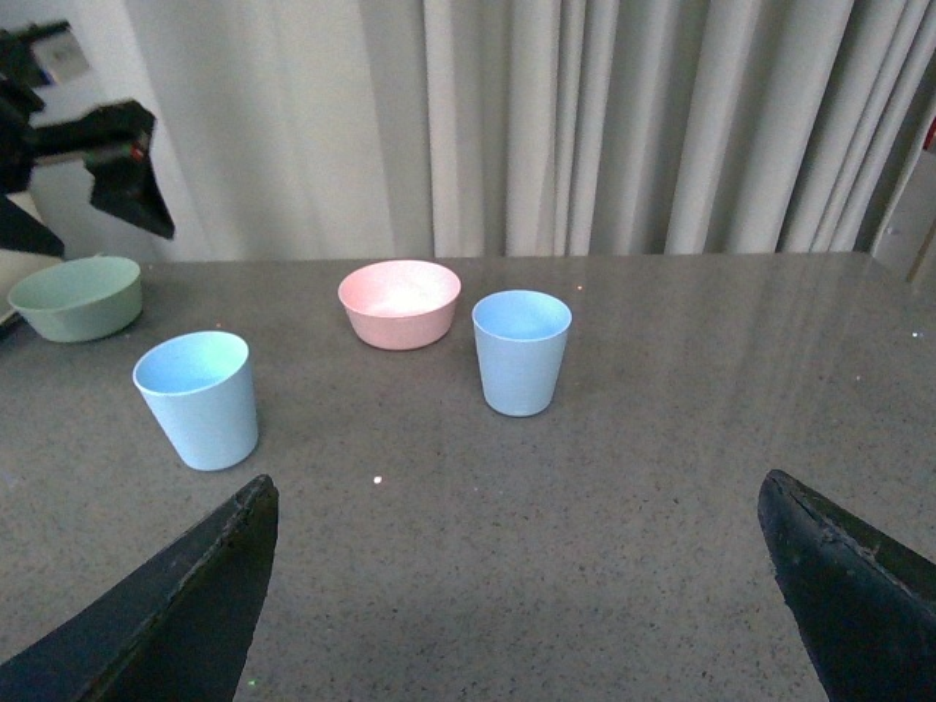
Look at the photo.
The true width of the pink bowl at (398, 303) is 4.4 in.
